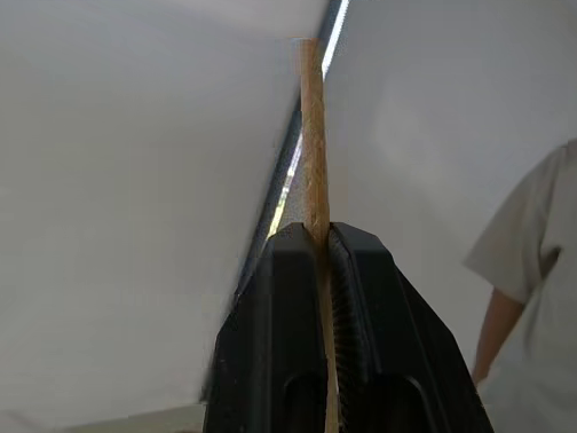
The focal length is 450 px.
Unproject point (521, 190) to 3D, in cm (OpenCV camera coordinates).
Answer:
(43.0, -4.8, 84.4)

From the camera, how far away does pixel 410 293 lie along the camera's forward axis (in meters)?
0.073

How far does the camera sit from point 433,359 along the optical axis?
0.065m

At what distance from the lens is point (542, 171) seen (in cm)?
83.6

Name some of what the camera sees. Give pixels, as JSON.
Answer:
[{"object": "light shirt", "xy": [568, 296]}]

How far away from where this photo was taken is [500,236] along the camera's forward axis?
2.780ft

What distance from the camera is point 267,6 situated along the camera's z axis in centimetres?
77.2

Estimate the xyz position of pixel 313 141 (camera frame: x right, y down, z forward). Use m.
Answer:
(0.006, -0.017, 0.103)

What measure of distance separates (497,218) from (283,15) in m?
0.546

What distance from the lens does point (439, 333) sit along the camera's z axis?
6.8 centimetres

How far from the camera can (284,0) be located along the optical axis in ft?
2.592

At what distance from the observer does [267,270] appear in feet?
0.244
